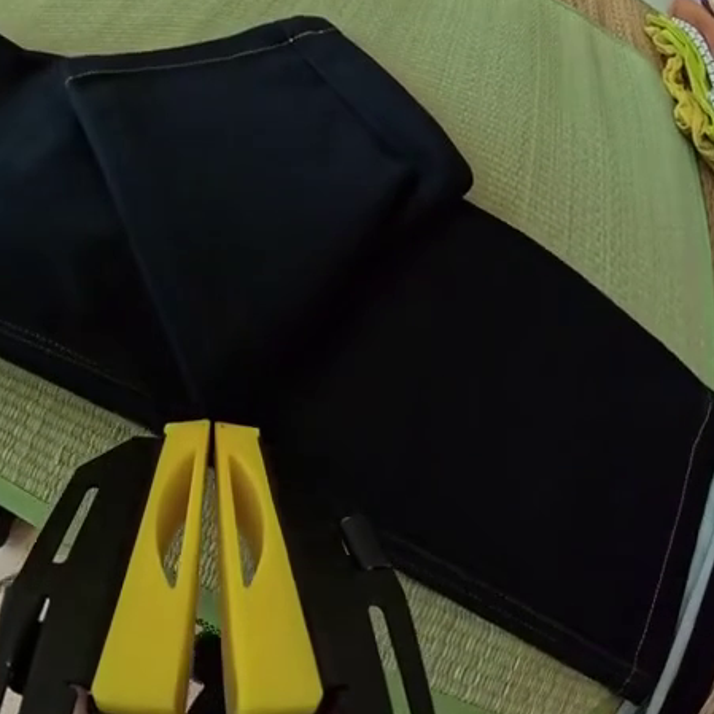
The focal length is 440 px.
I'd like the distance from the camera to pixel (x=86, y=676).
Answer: 4 centimetres
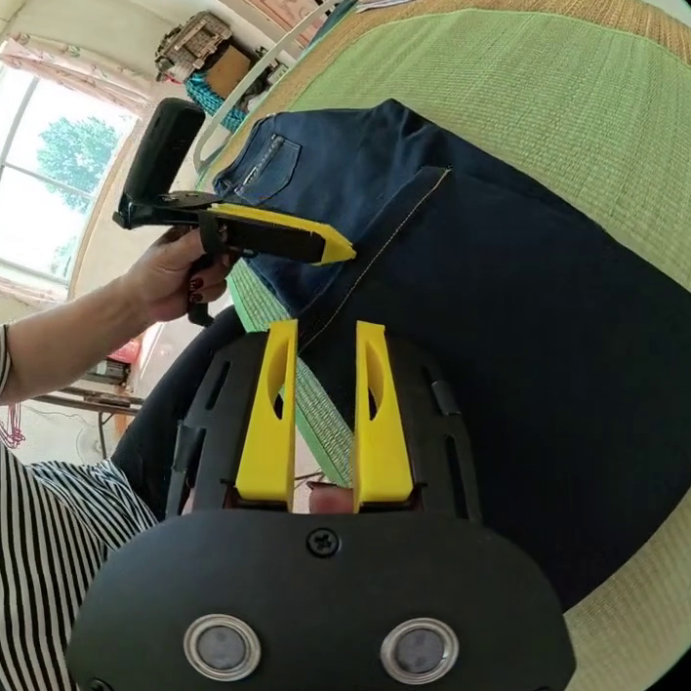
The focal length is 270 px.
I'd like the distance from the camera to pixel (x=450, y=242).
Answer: 21 centimetres
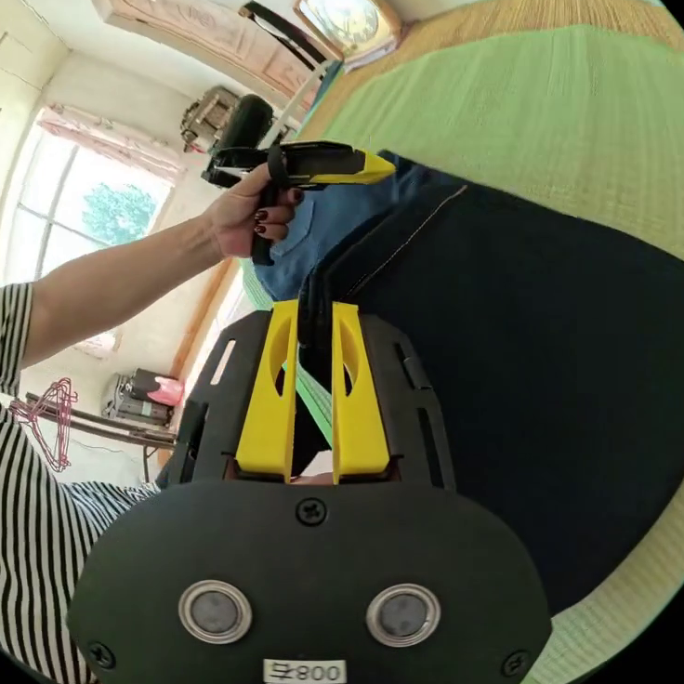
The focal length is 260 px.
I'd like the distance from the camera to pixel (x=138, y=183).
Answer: 198 centimetres
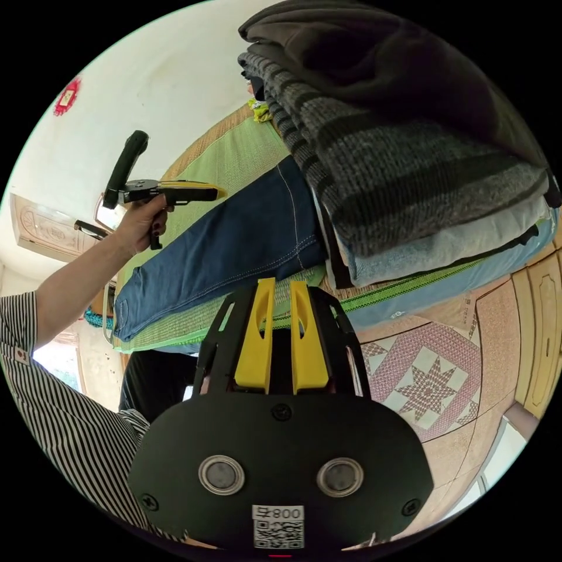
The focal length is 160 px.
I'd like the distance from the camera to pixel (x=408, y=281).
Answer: 19 centimetres
